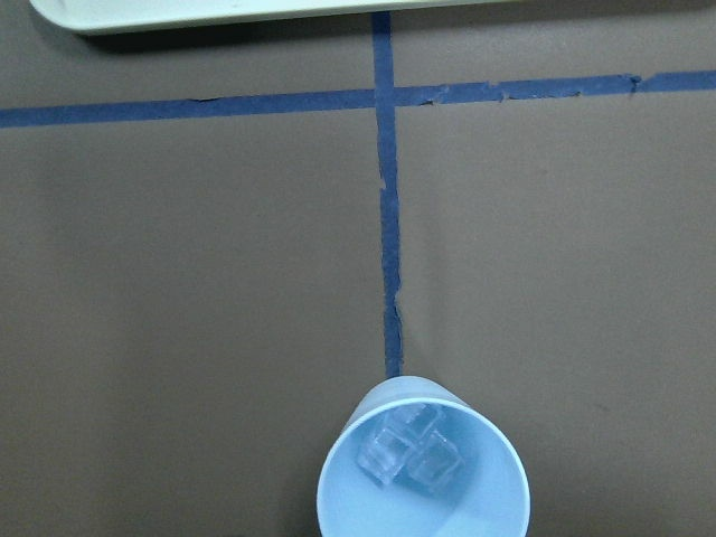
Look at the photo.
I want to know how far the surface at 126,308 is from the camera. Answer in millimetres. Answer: 275 millimetres.
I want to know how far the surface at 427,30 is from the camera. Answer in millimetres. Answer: 265 millimetres.
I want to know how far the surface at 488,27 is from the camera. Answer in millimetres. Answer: 263 millimetres.
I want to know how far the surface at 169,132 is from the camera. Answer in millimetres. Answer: 272 millimetres.
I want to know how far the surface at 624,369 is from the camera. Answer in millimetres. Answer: 265 millimetres.
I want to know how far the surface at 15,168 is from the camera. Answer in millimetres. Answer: 276 millimetres.
